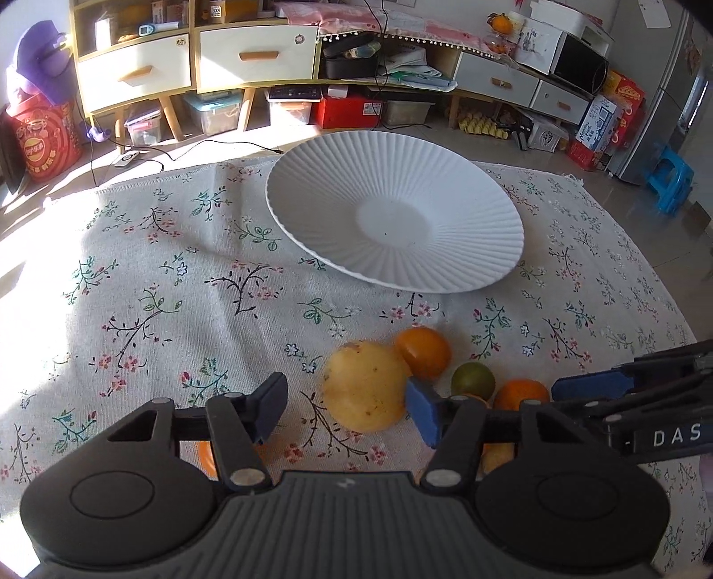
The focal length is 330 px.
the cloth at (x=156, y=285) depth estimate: 20.5 centimeters
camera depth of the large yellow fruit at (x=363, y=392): 15.6 centimeters
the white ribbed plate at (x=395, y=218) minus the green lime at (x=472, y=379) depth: 9.9 centimeters
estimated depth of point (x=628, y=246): 36.3 centimeters
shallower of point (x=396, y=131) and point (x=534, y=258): Point (x=534, y=258)
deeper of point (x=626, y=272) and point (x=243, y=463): Point (x=626, y=272)
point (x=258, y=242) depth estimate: 24.8 centimeters
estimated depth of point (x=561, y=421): 7.5 centimeters
